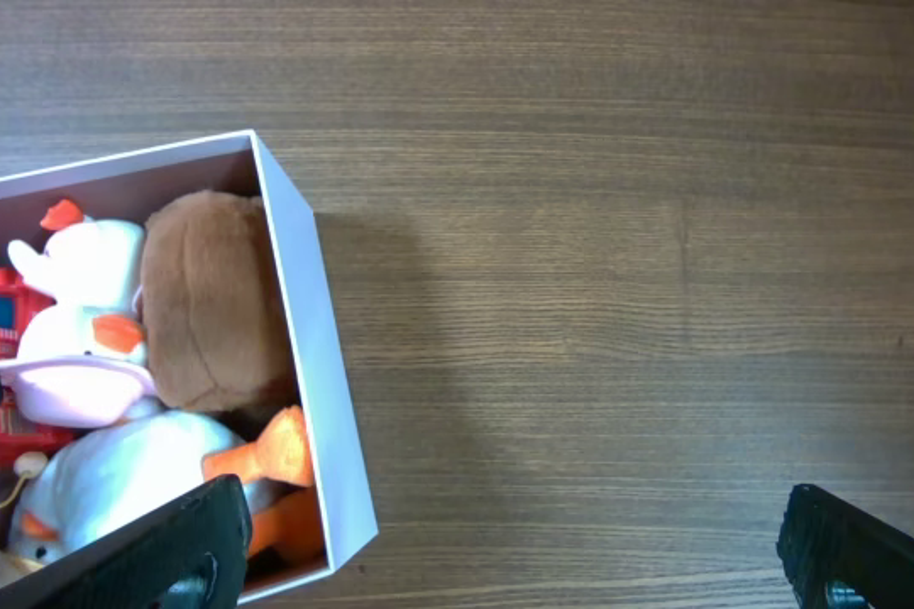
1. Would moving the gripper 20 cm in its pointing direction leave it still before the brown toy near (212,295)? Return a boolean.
False
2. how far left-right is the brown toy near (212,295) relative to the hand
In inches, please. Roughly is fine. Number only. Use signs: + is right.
-5
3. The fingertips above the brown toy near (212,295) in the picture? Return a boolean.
False
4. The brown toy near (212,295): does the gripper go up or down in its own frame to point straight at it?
down
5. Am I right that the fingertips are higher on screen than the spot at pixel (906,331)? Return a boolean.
False
